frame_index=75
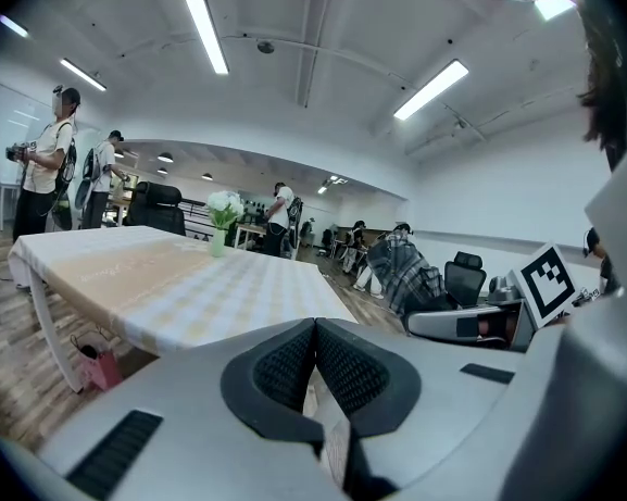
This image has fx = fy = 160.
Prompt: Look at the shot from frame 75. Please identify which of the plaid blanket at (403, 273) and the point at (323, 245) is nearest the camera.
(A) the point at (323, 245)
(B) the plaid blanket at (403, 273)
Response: B

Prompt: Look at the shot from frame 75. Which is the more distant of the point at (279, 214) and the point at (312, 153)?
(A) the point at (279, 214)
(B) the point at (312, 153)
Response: B

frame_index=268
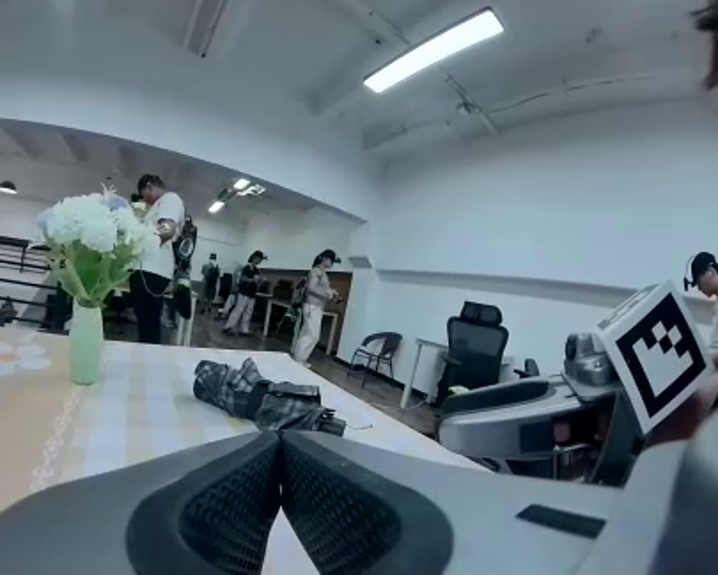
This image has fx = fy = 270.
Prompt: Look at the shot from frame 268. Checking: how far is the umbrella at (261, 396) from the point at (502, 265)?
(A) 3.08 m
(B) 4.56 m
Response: A

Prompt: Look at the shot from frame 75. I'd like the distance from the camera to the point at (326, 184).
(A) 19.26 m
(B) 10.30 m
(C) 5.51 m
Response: C

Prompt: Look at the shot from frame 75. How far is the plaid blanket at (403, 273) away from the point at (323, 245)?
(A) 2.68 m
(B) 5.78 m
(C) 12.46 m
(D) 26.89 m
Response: B

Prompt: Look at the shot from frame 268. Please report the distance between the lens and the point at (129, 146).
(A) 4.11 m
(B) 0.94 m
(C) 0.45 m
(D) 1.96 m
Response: D

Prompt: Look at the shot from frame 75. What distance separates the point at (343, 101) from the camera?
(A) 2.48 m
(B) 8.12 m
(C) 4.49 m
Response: A

